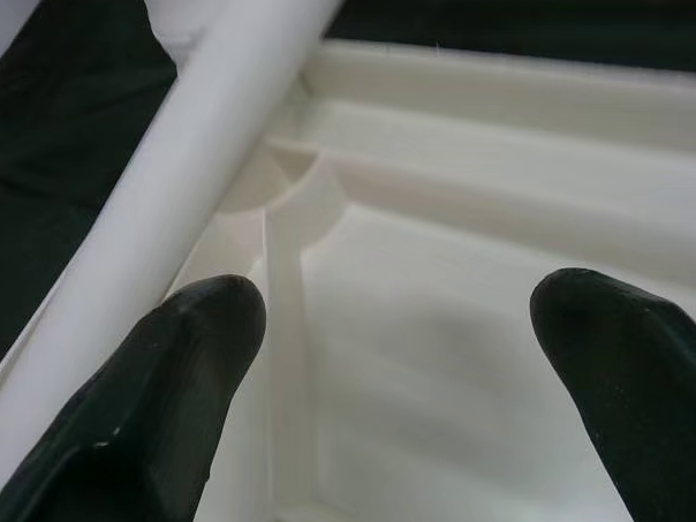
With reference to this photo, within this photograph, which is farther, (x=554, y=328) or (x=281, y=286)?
(x=281, y=286)

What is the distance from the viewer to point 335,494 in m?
0.13

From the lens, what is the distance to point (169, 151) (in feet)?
0.45

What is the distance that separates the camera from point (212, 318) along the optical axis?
3.13 inches

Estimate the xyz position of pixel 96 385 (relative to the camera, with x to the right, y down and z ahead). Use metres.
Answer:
(-0.034, 0.017, 0.064)

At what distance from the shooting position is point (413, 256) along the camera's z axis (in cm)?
15.9

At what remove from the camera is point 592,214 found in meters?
0.14

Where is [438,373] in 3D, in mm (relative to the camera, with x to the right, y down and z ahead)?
(27, 34, 140)

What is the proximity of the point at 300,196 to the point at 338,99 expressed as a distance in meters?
0.06

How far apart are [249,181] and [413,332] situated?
0.08m

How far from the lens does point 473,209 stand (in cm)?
15.8

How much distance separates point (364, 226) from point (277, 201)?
0.108 ft

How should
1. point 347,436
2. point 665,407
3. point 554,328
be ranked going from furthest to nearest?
1. point 347,436
2. point 554,328
3. point 665,407

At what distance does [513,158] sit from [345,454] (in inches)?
4.39

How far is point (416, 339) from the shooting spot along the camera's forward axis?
5.78 inches

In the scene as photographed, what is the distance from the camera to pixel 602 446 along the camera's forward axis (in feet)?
0.26

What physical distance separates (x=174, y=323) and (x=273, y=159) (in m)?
0.12

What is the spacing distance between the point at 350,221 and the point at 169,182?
6.5cm

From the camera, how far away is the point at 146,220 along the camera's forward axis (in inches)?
5.31

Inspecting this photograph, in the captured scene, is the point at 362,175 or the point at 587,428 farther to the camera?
the point at 362,175

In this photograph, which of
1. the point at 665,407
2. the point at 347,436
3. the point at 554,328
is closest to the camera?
the point at 665,407

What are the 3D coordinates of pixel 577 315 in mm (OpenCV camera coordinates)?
(42, 10, 85)

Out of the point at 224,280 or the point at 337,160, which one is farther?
the point at 337,160
